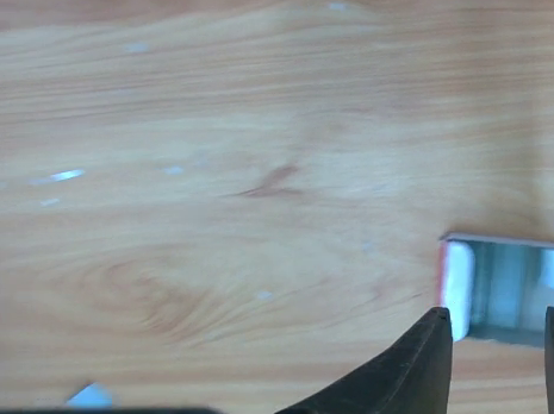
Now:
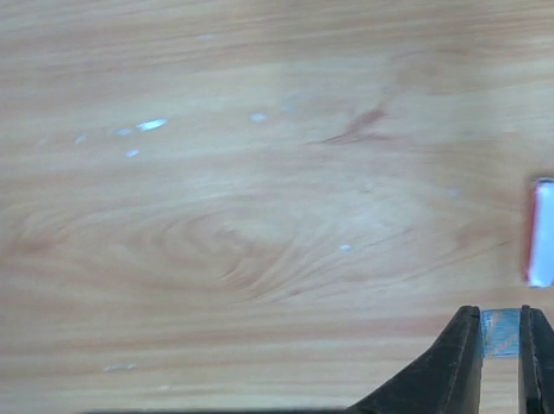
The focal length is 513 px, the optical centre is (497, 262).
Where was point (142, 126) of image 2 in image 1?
[56, 176]
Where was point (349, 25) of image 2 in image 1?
[257, 83]
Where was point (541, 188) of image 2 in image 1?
[452, 243]
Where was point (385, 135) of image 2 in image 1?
[297, 189]
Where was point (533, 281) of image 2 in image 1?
hidden
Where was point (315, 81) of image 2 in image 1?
[226, 136]
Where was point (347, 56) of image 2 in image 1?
[256, 113]
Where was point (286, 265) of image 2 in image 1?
[206, 312]
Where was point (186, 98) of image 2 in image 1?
[99, 150]
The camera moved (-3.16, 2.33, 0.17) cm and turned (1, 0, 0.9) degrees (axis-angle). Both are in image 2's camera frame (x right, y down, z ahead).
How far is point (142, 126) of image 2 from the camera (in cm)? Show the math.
In image 1: (56, 176)
Lens distortion: too large to triangulate
Depth by eye: about 17.9 cm
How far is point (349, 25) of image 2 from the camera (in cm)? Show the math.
In image 1: (257, 83)
Lens distortion: small
With the camera's turn undone = (257, 83) rotated by (-1, 0, -0.9) degrees = (256, 97)
Shift in x = 256 - 349 = -93 px
Pixels from centre = 256 - 497 = -241 px
Depth = (focal length * move right - pixels from centre * move ahead) / shift = (513 * (-3.16) - (-241) * 0.17) / (-93) = (-1621.08 - (-40.97)) / (-93) = -1580.11 / (-93) = 17.0 cm
